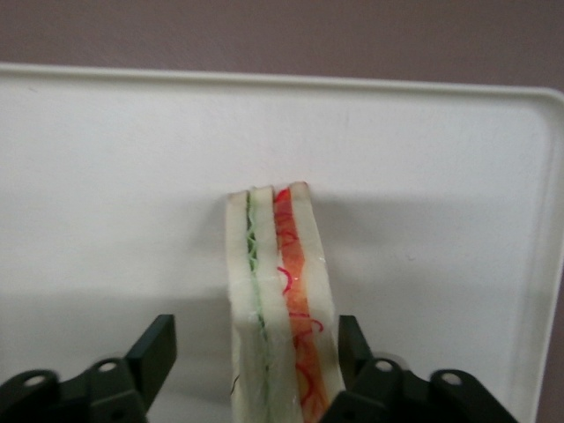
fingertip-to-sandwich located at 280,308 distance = 3 cm
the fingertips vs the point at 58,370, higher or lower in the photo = Higher
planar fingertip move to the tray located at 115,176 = Left by 9 cm, then up by 7 cm
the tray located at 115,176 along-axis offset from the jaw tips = 5 cm
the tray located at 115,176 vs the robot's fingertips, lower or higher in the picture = Higher
